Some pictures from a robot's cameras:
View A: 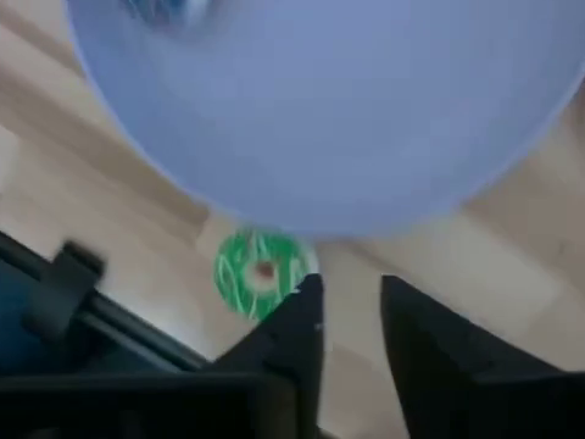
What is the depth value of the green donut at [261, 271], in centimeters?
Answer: Approximately 18.1 centimetres
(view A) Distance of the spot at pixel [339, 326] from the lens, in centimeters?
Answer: Approximately 19.8 centimetres
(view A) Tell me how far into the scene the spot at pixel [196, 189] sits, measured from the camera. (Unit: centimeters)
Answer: Approximately 15.9 centimetres
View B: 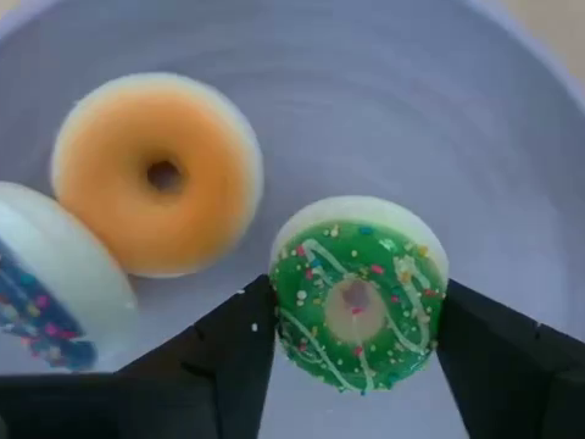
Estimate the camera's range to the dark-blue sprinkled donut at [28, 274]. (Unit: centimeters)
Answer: Approximately 7.8 centimetres
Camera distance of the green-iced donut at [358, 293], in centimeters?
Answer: Approximately 8.7 centimetres
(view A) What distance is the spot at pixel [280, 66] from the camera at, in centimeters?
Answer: Approximately 16.4 centimetres
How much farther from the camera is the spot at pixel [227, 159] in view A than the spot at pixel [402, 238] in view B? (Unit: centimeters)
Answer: 7.9 centimetres
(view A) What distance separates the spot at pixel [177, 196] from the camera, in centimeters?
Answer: Approximately 19.3 centimetres
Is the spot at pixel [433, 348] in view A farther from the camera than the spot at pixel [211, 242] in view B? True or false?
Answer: False
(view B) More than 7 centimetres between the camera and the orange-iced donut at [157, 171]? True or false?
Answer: True
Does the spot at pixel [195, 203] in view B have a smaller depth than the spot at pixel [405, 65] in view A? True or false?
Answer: True
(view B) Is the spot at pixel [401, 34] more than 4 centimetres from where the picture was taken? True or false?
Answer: True
